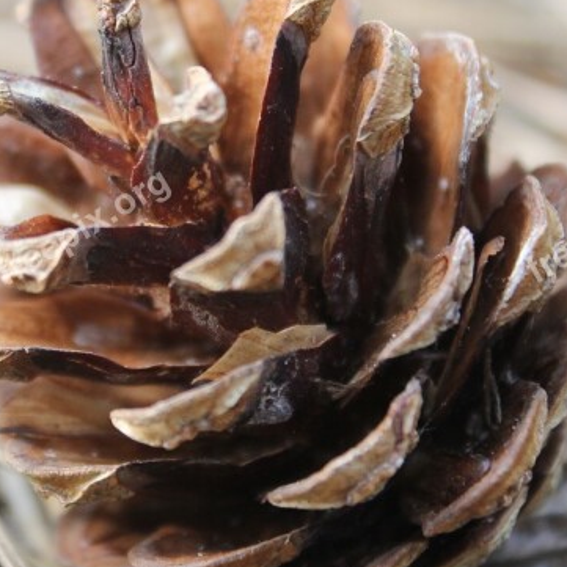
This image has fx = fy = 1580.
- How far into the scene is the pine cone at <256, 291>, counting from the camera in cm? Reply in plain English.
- 9.7 centimetres or so.
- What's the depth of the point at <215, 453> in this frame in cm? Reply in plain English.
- It's about 10.2 centimetres away.
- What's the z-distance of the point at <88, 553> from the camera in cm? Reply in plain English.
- Looks like 10.9 centimetres.
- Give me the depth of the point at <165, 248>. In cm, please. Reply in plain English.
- 10.3 centimetres.
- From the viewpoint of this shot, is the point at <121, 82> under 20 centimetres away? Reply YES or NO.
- YES
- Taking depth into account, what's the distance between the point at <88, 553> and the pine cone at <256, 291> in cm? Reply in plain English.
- Just about 2.4 centimetres.
